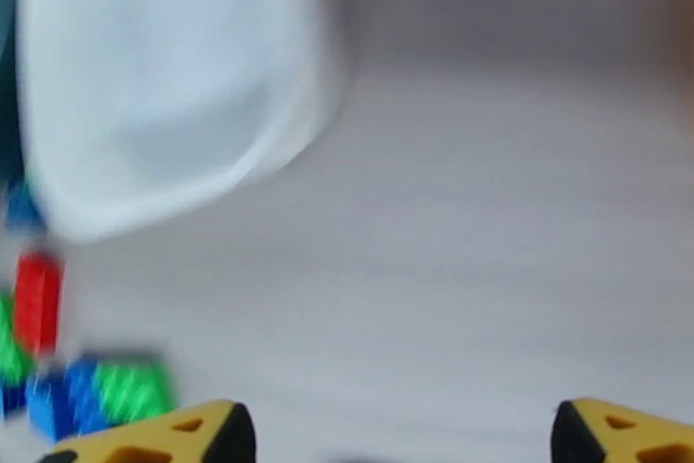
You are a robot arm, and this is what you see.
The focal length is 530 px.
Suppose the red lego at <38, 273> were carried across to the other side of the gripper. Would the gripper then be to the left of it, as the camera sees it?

Yes

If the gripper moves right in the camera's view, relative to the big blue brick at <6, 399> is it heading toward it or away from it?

Away from it

